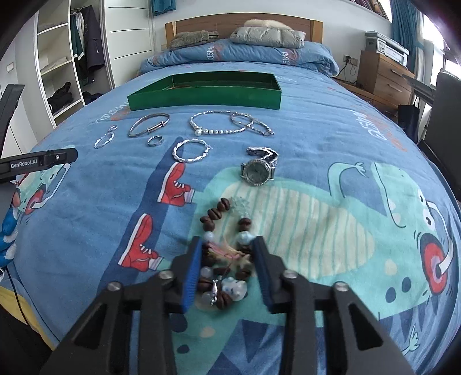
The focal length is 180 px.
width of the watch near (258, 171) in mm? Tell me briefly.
Approximately 27 millimetres.

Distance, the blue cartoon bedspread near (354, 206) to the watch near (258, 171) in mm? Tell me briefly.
About 93 millimetres apart.

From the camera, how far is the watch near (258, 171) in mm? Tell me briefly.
Somewhere near 149 millimetres.

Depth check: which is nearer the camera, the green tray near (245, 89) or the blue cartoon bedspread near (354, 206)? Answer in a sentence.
It's the blue cartoon bedspread.

